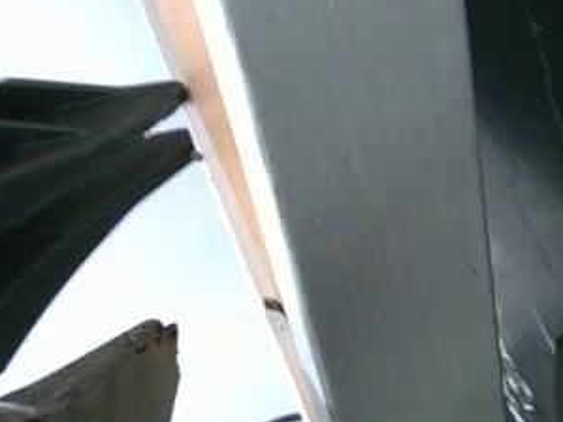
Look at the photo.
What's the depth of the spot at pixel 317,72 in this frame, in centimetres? 9.7 centimetres, roughly.
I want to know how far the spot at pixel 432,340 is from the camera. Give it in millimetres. The depth is 116 millimetres.
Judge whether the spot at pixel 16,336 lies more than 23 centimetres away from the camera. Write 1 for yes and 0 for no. 1
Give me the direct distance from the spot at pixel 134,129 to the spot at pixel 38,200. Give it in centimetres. Roughly 4.3 centimetres.
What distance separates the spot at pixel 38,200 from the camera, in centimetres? Roughly 30.5 centimetres.
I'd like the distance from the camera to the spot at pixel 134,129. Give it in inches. About 12.4 inches from the camera.
